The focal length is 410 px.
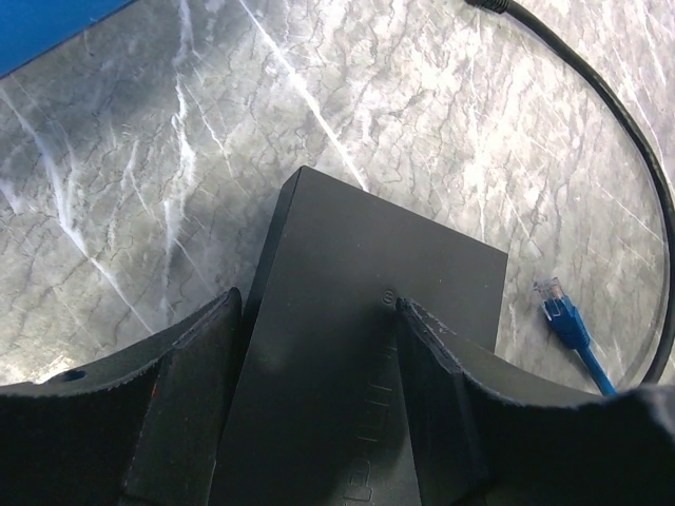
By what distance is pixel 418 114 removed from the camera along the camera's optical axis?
0.669 feet

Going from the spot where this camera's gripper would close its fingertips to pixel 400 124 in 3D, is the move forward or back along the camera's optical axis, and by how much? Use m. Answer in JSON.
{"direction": "forward", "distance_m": 0.049}

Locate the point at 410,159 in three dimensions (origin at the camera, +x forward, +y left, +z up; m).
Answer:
(0.198, -0.036, 0.046)

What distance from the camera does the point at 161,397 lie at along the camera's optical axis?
3.23 inches

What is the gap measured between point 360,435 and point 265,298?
57 millimetres

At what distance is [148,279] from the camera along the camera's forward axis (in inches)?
5.68

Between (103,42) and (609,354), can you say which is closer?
(103,42)

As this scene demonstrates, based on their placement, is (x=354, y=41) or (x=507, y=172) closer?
(x=354, y=41)

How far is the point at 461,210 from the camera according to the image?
0.206 metres

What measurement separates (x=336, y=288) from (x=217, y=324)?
0.043m

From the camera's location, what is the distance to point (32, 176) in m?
0.135

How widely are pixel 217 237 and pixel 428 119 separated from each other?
0.121 meters

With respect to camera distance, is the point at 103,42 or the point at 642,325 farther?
the point at 642,325

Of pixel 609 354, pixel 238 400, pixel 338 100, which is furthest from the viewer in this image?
pixel 609 354

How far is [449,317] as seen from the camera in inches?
6.32

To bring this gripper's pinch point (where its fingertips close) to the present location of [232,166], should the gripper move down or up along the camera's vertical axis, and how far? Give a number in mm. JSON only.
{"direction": "up", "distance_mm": 53}

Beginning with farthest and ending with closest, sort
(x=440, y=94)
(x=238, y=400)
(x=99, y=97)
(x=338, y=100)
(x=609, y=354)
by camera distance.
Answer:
(x=609, y=354)
(x=440, y=94)
(x=338, y=100)
(x=99, y=97)
(x=238, y=400)

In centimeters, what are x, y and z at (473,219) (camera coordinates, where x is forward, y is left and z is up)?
(20.8, -6.9, 1.8)

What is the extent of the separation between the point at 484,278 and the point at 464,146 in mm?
79

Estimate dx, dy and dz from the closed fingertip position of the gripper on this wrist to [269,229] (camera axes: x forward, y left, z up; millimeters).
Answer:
(8, 19, 28)

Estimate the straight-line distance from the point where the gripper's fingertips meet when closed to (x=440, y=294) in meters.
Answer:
0.048

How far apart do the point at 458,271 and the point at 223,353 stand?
3.76 inches

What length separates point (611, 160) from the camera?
0.861ft

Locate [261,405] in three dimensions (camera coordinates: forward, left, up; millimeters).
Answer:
(128, 23, -47)

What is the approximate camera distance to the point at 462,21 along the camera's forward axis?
0.227 metres

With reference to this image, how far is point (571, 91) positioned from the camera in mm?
257

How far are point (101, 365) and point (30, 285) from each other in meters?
0.070
